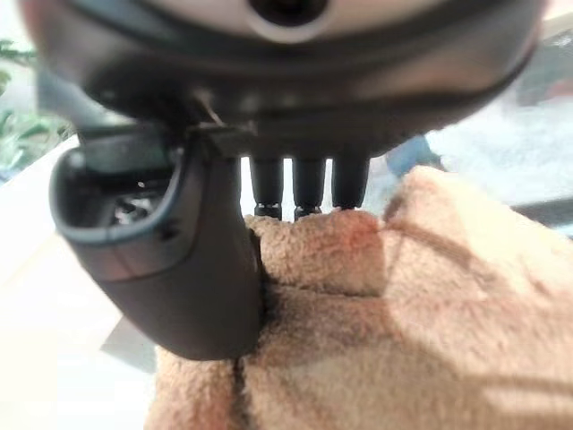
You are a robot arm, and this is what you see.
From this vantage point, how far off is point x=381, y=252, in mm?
Roughly 75 mm from the viewpoint.
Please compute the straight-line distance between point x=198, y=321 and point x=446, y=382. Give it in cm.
Looks like 6.0 cm.
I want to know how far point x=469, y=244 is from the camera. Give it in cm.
The depth is 7.6 cm.
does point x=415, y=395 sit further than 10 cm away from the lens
no
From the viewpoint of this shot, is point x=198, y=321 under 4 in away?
yes
